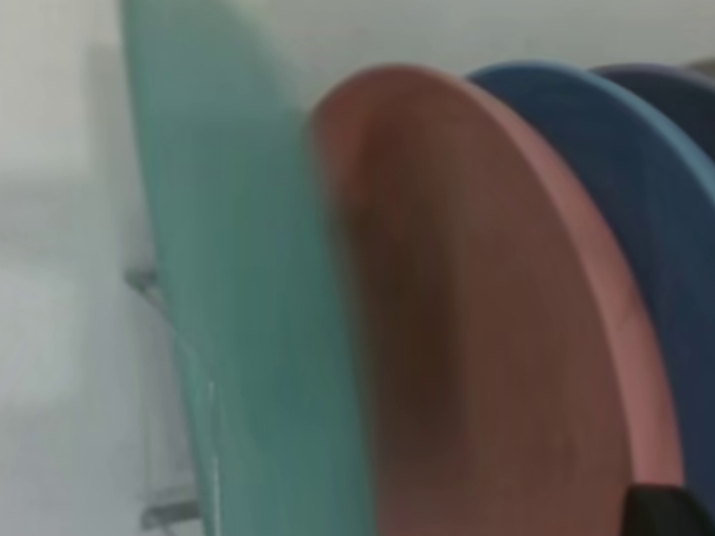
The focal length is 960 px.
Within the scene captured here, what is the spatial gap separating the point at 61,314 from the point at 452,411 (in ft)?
0.474

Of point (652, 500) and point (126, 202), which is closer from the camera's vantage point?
point (652, 500)

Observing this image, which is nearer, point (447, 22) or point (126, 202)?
point (126, 202)

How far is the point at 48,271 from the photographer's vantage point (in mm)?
331

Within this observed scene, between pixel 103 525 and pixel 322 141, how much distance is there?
15.8 cm

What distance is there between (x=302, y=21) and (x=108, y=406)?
0.156 meters

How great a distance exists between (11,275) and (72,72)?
0.233 feet

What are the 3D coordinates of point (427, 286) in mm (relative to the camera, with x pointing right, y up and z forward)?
(21, -5, 284)

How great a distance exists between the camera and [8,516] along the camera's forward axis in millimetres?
331

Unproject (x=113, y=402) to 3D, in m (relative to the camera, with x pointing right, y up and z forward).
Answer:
(-0.086, -0.048, 0.342)

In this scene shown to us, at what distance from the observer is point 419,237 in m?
0.286

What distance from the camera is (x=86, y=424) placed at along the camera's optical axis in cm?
33.8

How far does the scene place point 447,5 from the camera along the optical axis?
0.382 m

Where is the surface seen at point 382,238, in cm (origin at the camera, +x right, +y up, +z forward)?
(0.8, 0.9, 30.5)

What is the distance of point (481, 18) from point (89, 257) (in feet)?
0.585

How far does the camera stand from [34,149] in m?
0.327

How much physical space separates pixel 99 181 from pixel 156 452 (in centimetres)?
9.9

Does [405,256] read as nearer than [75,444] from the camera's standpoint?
Yes

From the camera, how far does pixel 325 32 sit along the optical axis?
0.363 metres

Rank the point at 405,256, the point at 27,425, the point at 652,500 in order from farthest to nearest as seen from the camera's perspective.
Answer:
the point at 27,425 > the point at 405,256 > the point at 652,500

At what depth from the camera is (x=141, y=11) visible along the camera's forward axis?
1.095 feet

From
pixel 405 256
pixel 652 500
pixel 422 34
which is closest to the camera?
pixel 652 500

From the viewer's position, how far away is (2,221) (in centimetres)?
32.5
